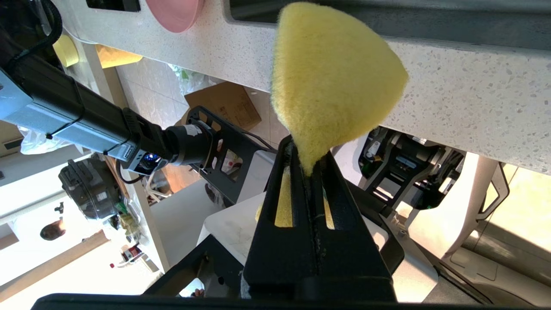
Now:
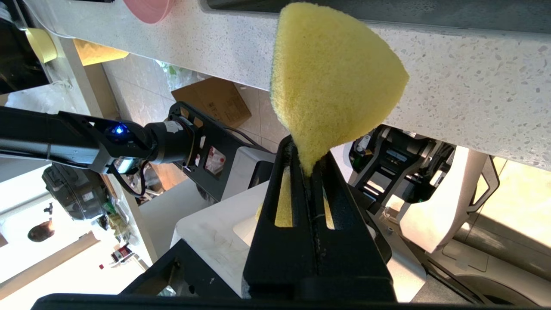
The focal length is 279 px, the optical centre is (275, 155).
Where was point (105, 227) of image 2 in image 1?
[116, 227]
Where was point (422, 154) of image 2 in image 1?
[432, 161]
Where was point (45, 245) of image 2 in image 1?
[56, 244]
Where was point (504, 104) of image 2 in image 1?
[514, 115]
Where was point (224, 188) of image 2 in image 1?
[240, 191]
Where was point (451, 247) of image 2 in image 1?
[460, 255]
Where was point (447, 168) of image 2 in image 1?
[456, 175]
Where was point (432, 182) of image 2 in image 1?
[441, 189]
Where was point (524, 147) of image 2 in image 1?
[533, 155]
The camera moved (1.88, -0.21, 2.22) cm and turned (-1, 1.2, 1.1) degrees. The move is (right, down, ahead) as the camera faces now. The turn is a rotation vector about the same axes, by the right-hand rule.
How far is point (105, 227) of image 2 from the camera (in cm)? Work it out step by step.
Match in image 1: (116, 227)
Lens distortion: small
Corrected for the turn = (116, 227) rotated by (1, -1.2, -1.1) degrees = (110, 226)
Disparity in x = 110 - 105 = 5 px, too small to triangulate
Depth by eye ≈ 156.8 cm
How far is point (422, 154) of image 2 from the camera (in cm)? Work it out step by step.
Match in image 1: (432, 161)
Lens distortion: small
Corrected for the turn = (432, 161) rotated by (1, -1.2, -1.1) degrees = (424, 153)
Disparity in x = 424 - 422 = 2 px, too small to triangulate
Depth by eye ≈ 96.4 cm
